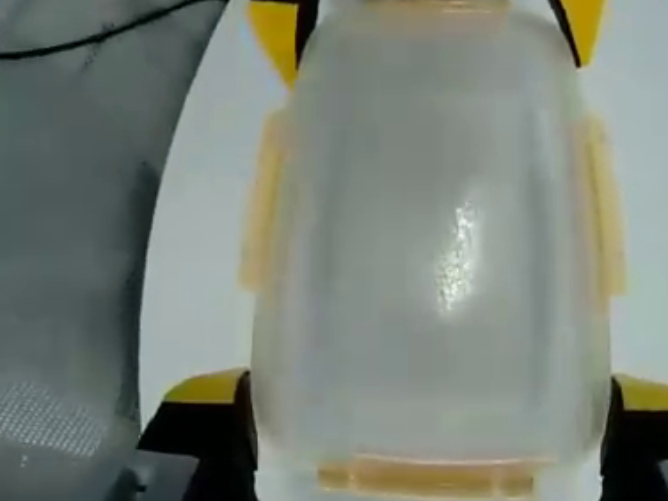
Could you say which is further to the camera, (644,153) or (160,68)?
(160,68)

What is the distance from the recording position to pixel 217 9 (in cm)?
27.0

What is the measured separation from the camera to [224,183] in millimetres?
218

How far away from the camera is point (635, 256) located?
146mm

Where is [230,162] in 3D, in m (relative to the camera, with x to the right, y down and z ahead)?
(-0.065, -0.051, 0.221)

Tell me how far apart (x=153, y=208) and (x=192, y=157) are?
4.8 cm

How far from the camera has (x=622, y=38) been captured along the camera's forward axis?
170 mm

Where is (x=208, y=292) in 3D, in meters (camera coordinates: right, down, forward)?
(-0.071, 0.024, 0.204)

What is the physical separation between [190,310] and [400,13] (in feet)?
0.614

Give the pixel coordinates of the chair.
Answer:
(18, 226)

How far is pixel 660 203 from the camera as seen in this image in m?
0.146

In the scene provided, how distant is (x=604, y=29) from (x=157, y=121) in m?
0.327

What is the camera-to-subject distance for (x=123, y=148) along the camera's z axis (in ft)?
0.743

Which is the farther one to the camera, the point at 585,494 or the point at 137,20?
the point at 137,20

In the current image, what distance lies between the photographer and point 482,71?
13.2cm

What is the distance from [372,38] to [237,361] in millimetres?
170

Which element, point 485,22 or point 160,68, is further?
point 160,68

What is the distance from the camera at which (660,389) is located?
70 millimetres
